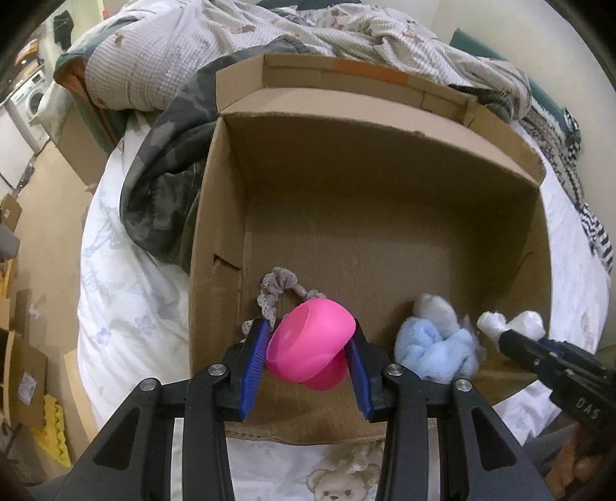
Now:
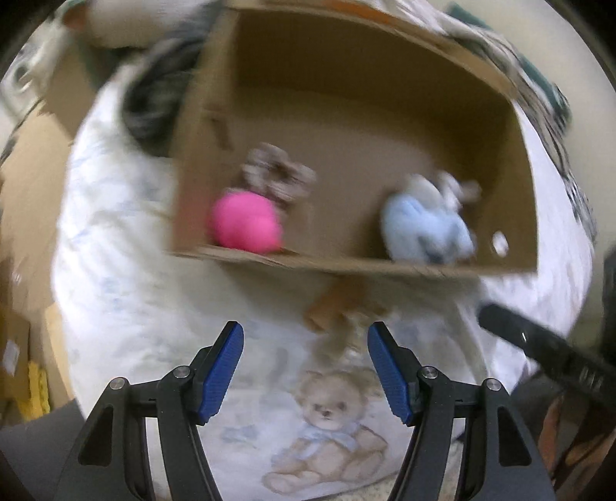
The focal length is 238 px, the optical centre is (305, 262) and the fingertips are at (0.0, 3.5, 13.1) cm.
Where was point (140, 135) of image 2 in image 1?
[145, 247]
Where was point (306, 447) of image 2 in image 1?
out of view
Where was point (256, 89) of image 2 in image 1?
[266, 196]
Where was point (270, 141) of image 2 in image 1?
[282, 262]
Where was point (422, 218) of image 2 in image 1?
[435, 348]
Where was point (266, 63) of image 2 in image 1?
[272, 171]
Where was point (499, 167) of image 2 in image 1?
[518, 262]
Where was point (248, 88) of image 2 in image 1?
[258, 198]
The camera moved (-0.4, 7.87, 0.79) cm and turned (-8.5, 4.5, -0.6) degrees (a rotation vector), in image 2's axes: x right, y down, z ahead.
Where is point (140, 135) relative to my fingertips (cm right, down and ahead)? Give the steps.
Same point in image 1: (145, 247)
Lens distortion: too large to triangulate
Depth by eye ~ 16.2 cm
Right of the camera ~ -15.8 cm
Down from the camera ~ -12.1 cm
Offset = (right, down, depth) - fingertips = (-15.8, -12.1, 16.2) - (0.0, 3.5, 13.1) = (-15.8, -15.6, 3.1) cm
Between the fingers? no
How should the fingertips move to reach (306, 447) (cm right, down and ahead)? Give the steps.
Same point in image 1: out of view, so can't triangulate
Depth by eye ~ 15.2 cm
Right of the camera ~ 0.1 cm
Down from the camera ~ 15.3 cm
Offset = (right, down, depth) - fingertips = (0.1, 15.3, 15.2) - (0.0, 3.5, 13.1) = (0.1, 11.8, 2.1) cm
Between the fingers? no
